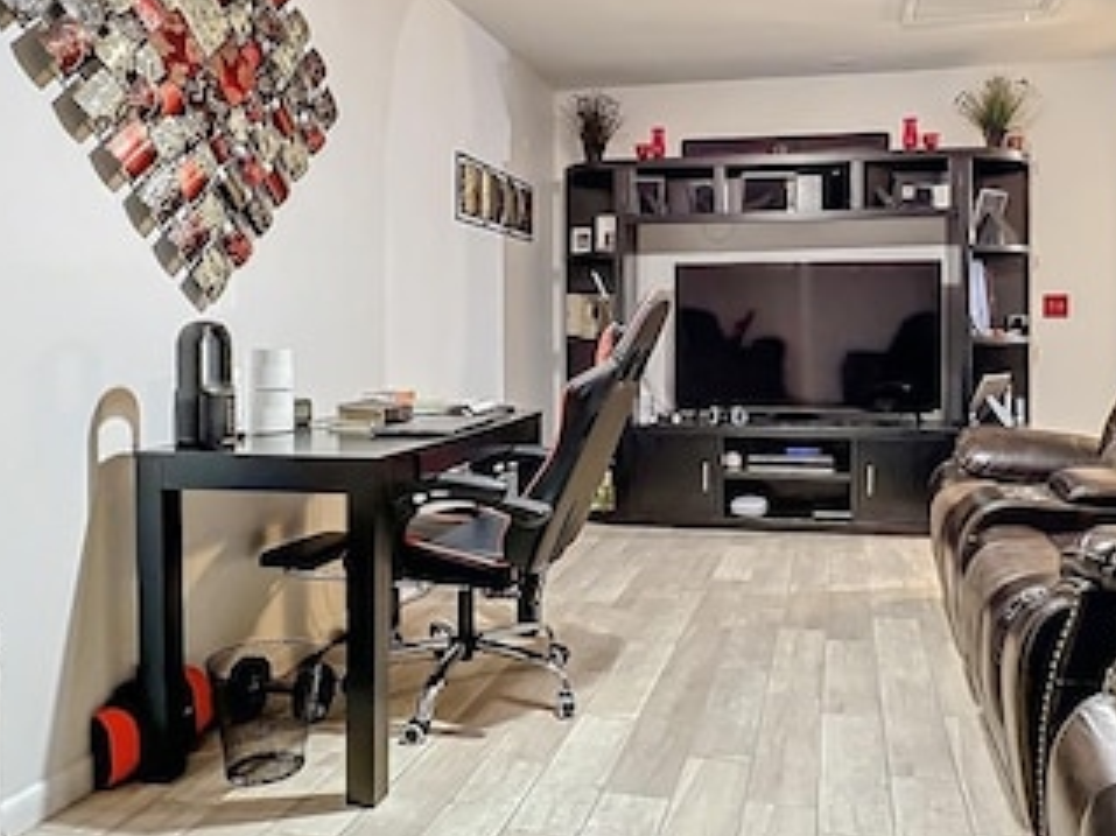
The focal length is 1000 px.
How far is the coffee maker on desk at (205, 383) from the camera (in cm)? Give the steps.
Edge pixels: (206, 318), (205, 450)
Physical span ~ 31.5 cm
Span in the image = sqrt((206 - 205)**2 + (450 - 318)**2) = 132 px
Distance from the camera = focal length * physical span / span in the image = 1000 * 31.5 / 132 = 238.6 cm
